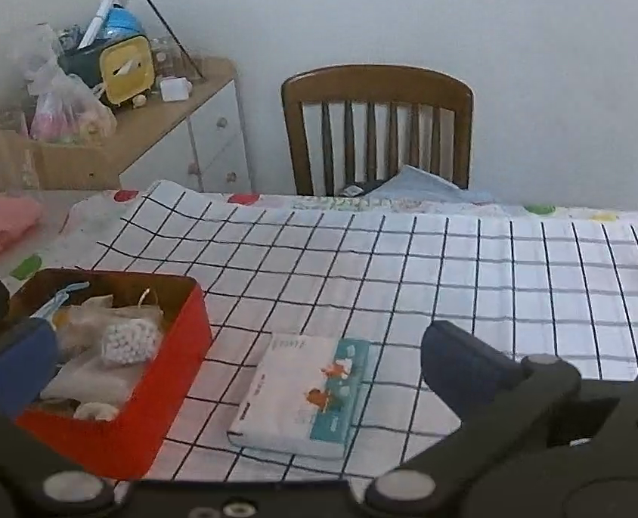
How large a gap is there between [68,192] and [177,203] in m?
0.232

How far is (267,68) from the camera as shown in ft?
4.369

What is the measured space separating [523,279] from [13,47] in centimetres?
91.5

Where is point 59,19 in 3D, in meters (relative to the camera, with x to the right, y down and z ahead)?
(-0.609, -0.564, 1.145)

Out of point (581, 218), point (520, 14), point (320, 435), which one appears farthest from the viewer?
point (520, 14)

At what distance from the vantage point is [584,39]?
113.8 centimetres

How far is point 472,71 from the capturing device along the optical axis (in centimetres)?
123.7

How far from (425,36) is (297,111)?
13.94 inches

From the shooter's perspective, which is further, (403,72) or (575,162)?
(575,162)

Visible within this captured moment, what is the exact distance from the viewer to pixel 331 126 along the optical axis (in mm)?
1344

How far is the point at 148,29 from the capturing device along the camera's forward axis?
1289 millimetres

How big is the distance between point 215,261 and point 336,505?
0.592 m

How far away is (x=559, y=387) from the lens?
0.278 feet

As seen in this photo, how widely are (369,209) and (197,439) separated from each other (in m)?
0.387

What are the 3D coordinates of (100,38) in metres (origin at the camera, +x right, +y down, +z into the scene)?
(-0.496, -0.503, 1.150)

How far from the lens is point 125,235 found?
675mm

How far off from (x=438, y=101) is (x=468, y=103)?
72mm

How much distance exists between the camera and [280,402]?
16.39 inches

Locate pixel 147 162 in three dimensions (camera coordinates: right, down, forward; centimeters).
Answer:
(-29.9, -16.8, 94.4)

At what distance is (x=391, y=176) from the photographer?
4.314 feet

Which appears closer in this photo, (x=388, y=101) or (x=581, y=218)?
(x=581, y=218)

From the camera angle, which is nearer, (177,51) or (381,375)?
(381,375)

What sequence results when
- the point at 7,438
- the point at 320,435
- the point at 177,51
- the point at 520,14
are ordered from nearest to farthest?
the point at 7,438 → the point at 320,435 → the point at 520,14 → the point at 177,51
